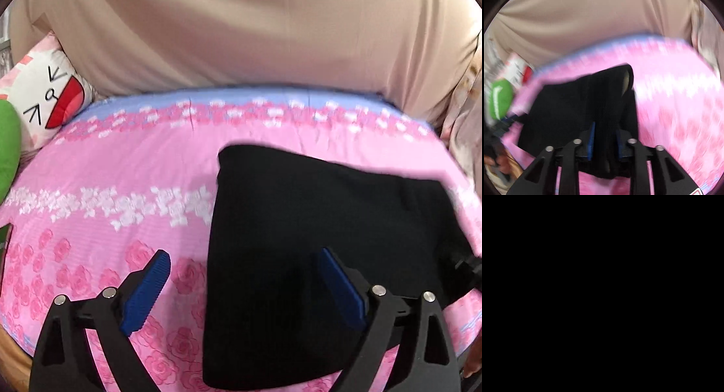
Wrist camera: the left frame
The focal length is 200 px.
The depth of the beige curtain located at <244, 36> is 12.4 inches.
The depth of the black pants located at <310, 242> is 6.0 inches.
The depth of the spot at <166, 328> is 5.3 inches.
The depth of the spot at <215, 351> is 4.2 inches.
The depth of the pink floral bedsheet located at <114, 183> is 9.9 inches.
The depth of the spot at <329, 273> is 3.9 inches.
